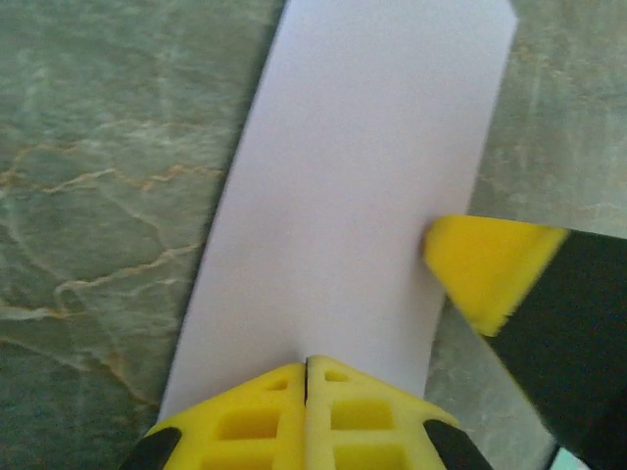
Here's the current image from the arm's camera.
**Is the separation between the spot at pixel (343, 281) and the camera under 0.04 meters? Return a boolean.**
false

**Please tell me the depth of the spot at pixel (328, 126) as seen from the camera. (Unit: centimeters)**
9.6 centimeters

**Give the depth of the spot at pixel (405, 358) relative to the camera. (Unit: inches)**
5.2 inches

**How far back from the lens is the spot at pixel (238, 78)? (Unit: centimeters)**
7.9 centimeters

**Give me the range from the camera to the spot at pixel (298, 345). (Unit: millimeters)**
99 millimeters

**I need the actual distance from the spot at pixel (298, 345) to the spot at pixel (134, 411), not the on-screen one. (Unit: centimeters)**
4.0 centimeters

